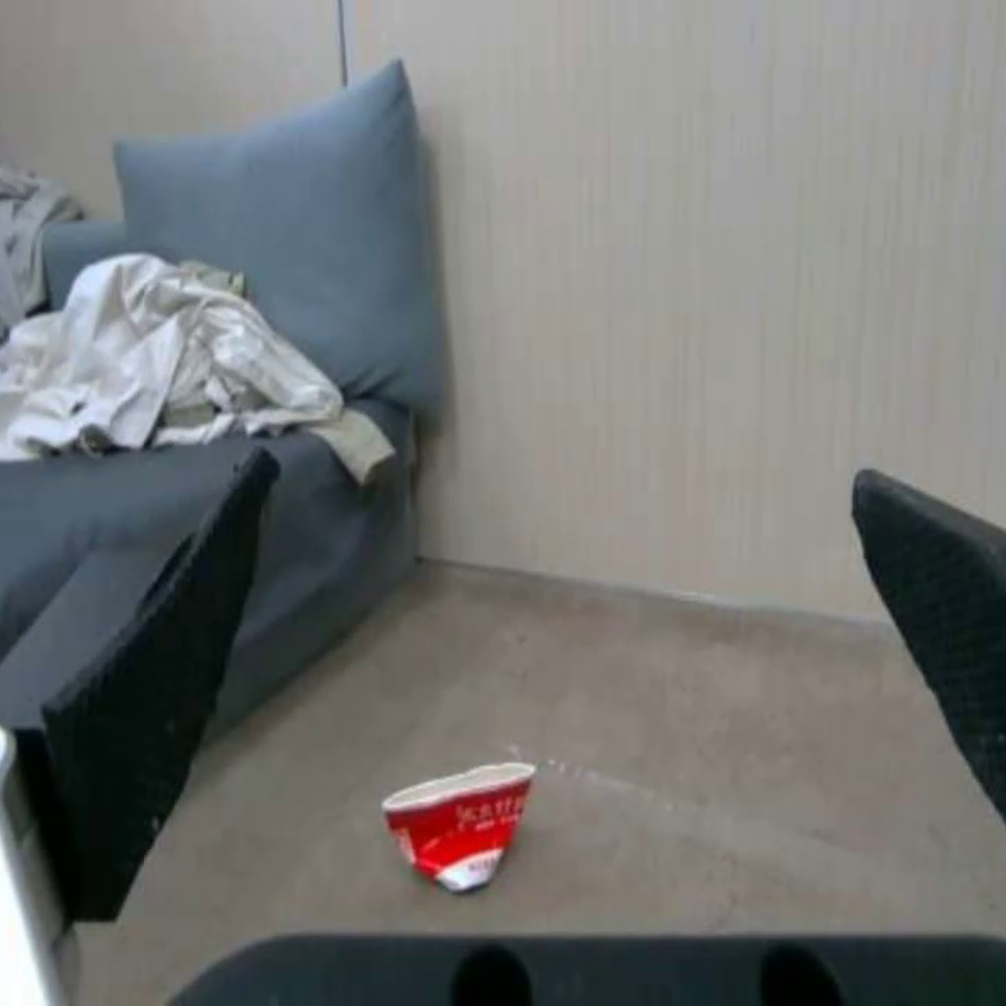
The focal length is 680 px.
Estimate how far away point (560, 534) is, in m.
1.24
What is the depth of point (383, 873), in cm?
72.3
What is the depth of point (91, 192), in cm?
158.4
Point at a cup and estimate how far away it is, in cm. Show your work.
Position in the image: (461, 825)
Edge pixels: (401, 849), (523, 814)
Apparent size = √((523 − 401)² + (849 − 814)²) = 127 px
Physical size ≈ 13.0 cm
Distance = focal length × physical size ÷ apparent size = 680 × 13.0 ÷ 127 = 69.6 cm
